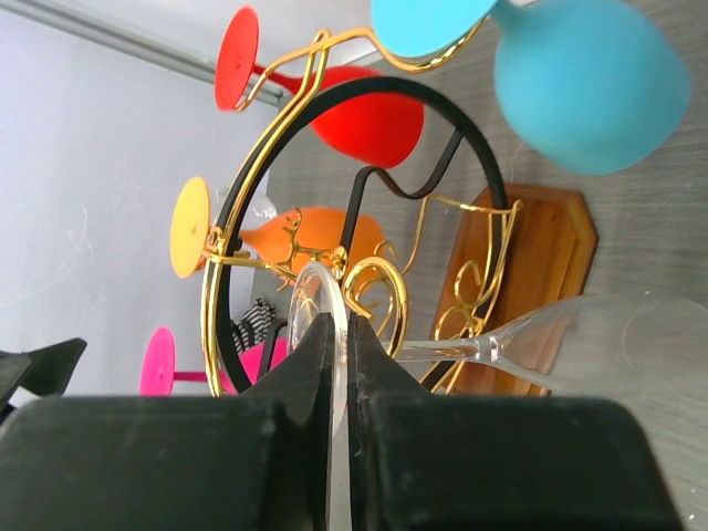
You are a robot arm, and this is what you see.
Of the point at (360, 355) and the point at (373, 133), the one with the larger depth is the point at (373, 133).
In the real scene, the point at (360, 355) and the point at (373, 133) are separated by 281 millimetres, point to point.
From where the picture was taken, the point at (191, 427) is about 33 millimetres away.
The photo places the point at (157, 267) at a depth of 818 millimetres.
